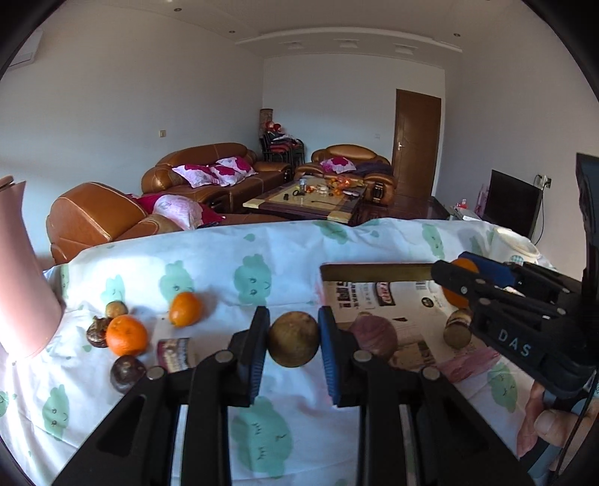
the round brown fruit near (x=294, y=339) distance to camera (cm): 10.1
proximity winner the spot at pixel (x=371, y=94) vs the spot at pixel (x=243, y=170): spot at pixel (x=243, y=170)
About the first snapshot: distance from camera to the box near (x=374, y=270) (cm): 26.3
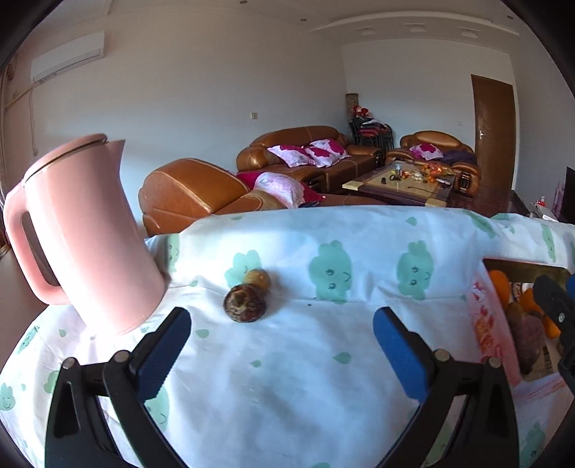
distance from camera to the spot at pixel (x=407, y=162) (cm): 267.2
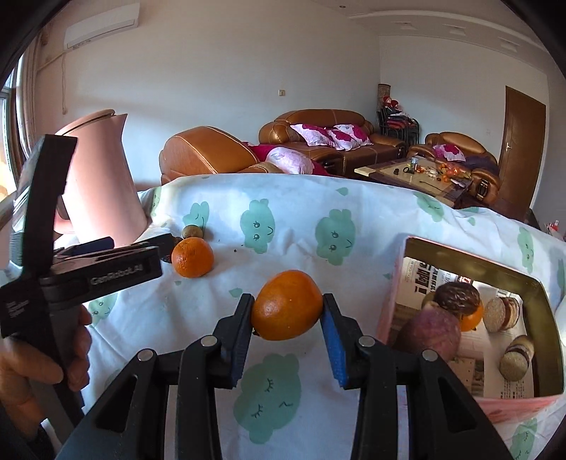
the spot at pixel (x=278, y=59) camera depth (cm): 198.7
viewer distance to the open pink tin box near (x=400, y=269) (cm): 15.1
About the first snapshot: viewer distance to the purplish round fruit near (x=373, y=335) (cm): 16.1
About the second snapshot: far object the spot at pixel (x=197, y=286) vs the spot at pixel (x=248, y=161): spot at pixel (x=248, y=161)
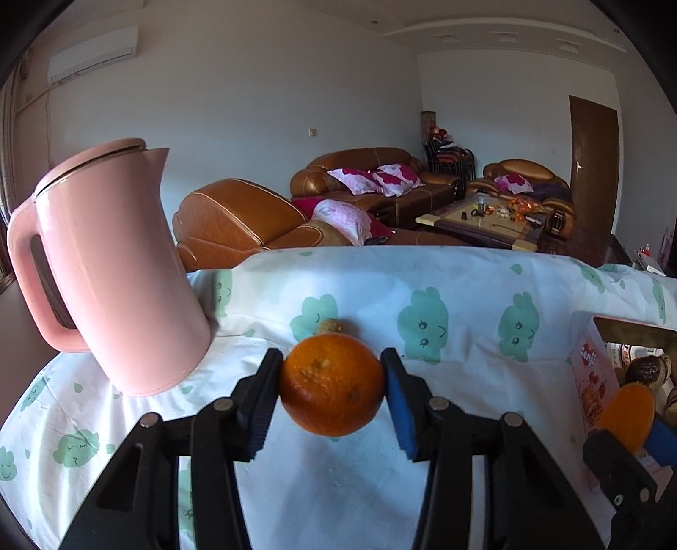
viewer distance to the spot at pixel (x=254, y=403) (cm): 7.7
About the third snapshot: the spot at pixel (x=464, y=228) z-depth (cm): 18.7
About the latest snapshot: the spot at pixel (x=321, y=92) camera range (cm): 223.9
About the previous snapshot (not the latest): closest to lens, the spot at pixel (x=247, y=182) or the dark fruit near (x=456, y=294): dark fruit near (x=456, y=294)
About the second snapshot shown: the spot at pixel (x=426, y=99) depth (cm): 262.8
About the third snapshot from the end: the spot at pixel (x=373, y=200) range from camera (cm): 138.1
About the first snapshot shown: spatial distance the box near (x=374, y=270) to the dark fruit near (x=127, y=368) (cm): 28.0
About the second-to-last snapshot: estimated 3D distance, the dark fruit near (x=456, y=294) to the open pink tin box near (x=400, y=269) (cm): 5.1
